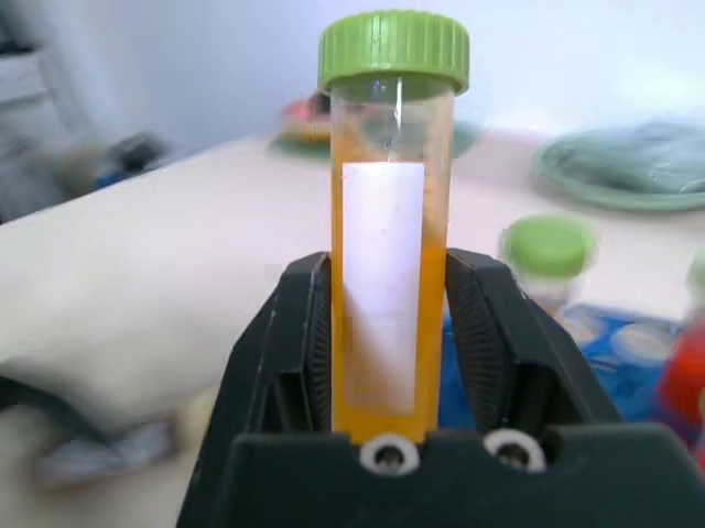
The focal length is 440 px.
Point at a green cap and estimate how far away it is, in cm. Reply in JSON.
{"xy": [394, 41], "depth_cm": 7.9}
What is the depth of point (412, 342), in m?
0.097
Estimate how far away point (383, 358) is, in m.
0.097
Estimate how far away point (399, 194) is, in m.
0.089
